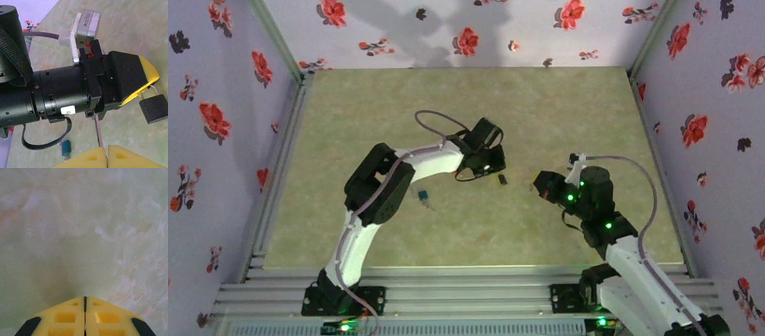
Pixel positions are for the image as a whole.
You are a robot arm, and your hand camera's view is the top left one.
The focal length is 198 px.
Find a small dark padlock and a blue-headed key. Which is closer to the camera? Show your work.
Small dark padlock: pixel (156, 108), depth ≈ 23.1 cm
Blue-headed key: pixel (66, 149), depth ≈ 38.4 cm
Comparison: 23.1 < 38.4
Closer: small dark padlock
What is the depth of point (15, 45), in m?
0.173
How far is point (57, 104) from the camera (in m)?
0.206
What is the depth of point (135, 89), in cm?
21.8
